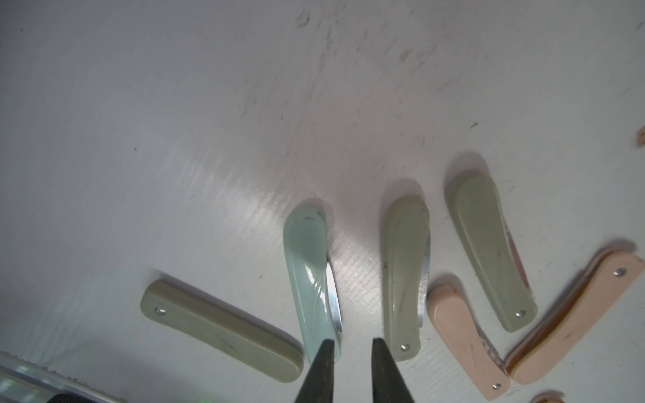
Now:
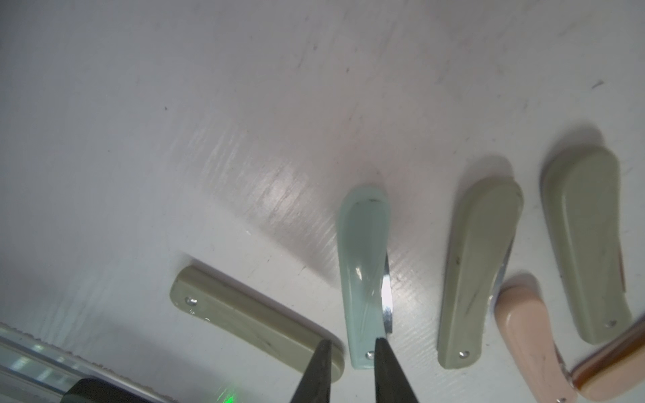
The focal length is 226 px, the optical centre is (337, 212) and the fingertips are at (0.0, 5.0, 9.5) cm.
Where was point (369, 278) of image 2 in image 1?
[316, 283]
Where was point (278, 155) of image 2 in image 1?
[231, 184]
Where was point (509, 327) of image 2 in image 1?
[437, 321]
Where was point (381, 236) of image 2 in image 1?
[319, 247]
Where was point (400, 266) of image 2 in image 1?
[343, 272]
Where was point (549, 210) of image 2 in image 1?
[455, 222]
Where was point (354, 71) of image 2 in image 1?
[287, 118]
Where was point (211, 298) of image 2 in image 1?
[178, 307]
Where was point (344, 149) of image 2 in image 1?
[285, 177]
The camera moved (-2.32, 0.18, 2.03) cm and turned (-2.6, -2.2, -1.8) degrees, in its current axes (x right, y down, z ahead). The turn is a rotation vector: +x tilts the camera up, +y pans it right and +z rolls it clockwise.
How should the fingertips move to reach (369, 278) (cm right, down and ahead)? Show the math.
Match in image 1: (316, 283)
Lens distortion: small
Corrected for the turn = (316, 283) rotated by (2.6, 2.2, 1.8) degrees = (323, 271)
Disparity in x = 323 - 369 = -46 px
Pixels from centre = 323 - 337 = -14 px
Depth = (focal length × move right - pixels from centre × move ahead) / disparity = (226 × (-2.32) - (-14) × 2.03) / (-46) = (-524.32 - (-28.42)) / (-46) = -495.9 / (-46) = 10.8 cm
Right of the camera ≈ 1.5 cm
Down from the camera ≈ 2.9 cm
Offset = (right, down, depth) - fingertips = (1.5, 2.9, 10.8) - (0.0, 5.0, 9.5) = (1.5, -2.1, 1.3) cm
Between the fingers? no
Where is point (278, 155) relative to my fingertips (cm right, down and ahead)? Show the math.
Match in image 1: (231, 184)
Lens distortion: small
Corrected for the turn = (231, 184) rotated by (2.6, 2.2, 1.8) degrees = (242, 171)
Disparity in x = 242 - 278 = -36 px
Pixels from centre = 242 - 337 = -95 px
Depth = (focal length × move right - pixels from centre × move ahead) / disparity = (226 × (-2.32) - (-95) × 2.03) / (-36) = (-524.32 - (-192.85)) / (-36) = -331.47 / (-36) = 9.2 cm
Right of the camera = (x - centre x) × depth / focal length = (278 - 337) × 9.2 / 226 = -2.4 cm
Down from the camera = (y - centre y) × depth / focal length = (155 - 212) × 9.2 / 226 = -2.3 cm
Offset = (right, down, depth) - fingertips = (-2.4, -2.3, 9.2) - (0.0, 5.0, 9.5) = (-2.4, -7.3, -0.3) cm
Between the fingers? no
